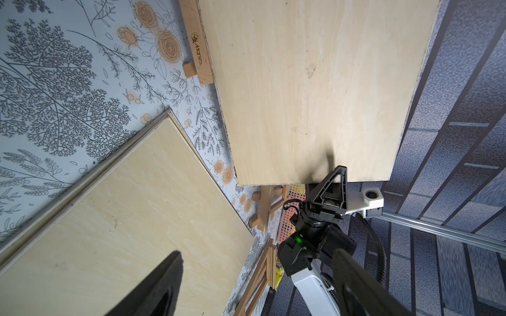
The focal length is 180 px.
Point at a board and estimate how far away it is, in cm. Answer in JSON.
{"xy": [317, 65], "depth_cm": 24.9}
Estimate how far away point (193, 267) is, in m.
0.347
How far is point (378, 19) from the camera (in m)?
0.217
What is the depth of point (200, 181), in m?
0.333
